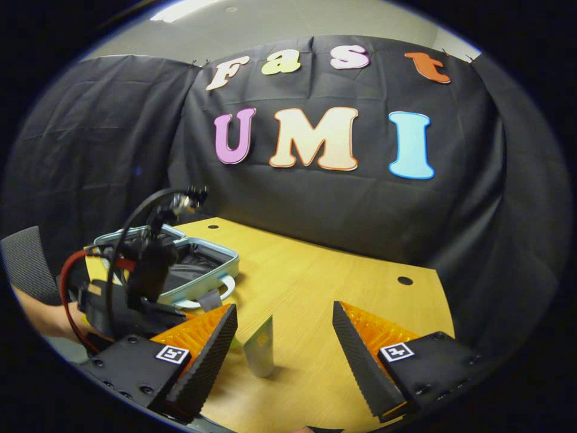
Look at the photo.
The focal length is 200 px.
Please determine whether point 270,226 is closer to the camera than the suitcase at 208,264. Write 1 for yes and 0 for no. 0
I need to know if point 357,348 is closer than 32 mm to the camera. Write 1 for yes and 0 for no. 0
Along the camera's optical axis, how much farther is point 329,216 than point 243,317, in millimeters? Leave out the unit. 383
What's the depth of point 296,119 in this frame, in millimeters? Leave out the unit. 709
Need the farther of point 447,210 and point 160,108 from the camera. point 160,108
